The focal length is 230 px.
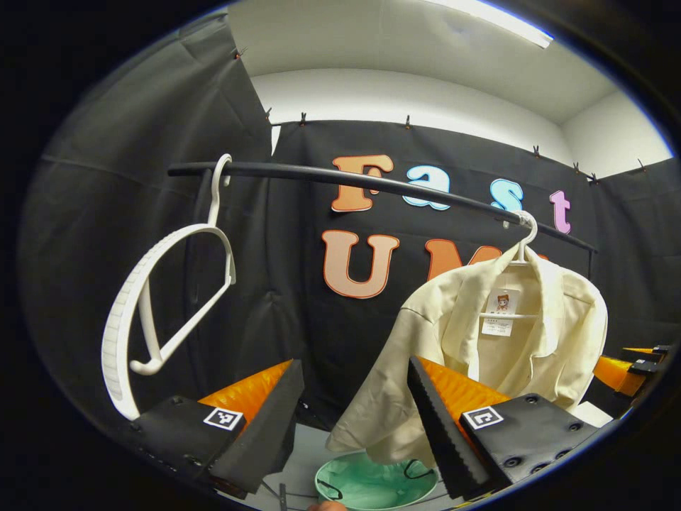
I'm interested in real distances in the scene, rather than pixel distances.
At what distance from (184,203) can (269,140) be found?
88.8 cm

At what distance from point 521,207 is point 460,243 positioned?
1.466 ft

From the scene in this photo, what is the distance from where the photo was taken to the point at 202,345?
2.088ft

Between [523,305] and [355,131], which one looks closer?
[523,305]

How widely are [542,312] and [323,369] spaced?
1.105 m

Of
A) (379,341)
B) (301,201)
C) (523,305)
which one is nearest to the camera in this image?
(523,305)

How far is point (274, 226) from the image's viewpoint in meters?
1.100

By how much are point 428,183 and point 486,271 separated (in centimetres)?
84.9

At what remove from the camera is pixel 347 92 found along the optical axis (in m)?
1.190

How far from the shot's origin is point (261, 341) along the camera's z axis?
3.082 ft

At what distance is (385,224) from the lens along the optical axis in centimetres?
101.4

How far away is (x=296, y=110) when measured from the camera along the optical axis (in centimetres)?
123.3

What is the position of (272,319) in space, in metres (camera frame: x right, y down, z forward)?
(-0.329, 0.347, 1.018)

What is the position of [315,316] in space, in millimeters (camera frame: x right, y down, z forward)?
(-129, 347, 1094)

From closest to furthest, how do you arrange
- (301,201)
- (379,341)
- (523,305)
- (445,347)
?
(523,305), (445,347), (379,341), (301,201)

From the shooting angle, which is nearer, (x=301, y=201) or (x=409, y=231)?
(x=409, y=231)

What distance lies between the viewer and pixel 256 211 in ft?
3.366

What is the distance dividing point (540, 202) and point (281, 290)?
1489 mm

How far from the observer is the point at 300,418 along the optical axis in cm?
109.8

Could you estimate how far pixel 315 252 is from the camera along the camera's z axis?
3.633 feet

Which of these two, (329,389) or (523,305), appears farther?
(329,389)

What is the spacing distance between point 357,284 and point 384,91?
1456 millimetres

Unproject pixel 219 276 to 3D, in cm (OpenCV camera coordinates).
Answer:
(-46.3, 8.9, 77.8)
